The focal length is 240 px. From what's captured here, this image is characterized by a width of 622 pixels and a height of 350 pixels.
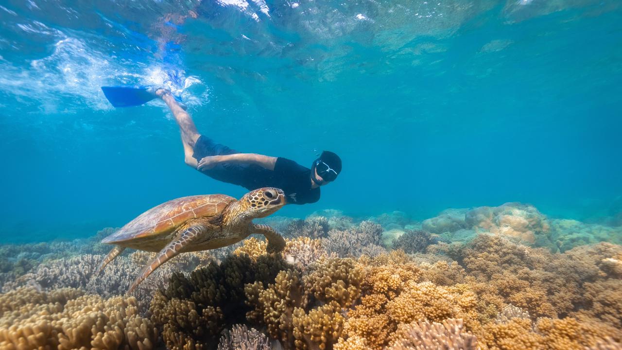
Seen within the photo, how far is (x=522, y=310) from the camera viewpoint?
11.0 feet

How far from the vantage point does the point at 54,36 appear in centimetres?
1278

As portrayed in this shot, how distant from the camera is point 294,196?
673cm

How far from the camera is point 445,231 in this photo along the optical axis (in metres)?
10.7

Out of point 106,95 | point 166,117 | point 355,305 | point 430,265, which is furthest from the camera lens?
point 166,117

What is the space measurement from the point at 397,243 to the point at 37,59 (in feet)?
75.6

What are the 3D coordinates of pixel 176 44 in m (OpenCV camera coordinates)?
(-7.95, -7.69, 14.01)

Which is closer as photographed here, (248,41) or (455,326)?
(455,326)

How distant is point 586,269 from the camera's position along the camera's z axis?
4258 millimetres

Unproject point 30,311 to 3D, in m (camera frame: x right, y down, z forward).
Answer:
(-3.51, 1.70, 2.96)

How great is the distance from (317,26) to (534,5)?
11886 millimetres

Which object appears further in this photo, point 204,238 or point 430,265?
point 430,265

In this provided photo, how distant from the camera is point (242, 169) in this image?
6.98m

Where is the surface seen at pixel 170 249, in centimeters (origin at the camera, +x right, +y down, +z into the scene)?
(-176, 94, 297)

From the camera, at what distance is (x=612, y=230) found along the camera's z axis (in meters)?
9.67

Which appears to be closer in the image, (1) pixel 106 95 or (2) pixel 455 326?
(2) pixel 455 326

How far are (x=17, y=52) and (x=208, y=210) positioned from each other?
20.3 metres

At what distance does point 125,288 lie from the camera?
193 inches

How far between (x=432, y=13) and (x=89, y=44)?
19.4m

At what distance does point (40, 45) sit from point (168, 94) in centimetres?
917

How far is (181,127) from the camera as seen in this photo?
9930 millimetres

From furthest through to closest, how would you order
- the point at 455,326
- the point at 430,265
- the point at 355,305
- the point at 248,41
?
the point at 248,41
the point at 430,265
the point at 355,305
the point at 455,326

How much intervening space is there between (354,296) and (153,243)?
326cm
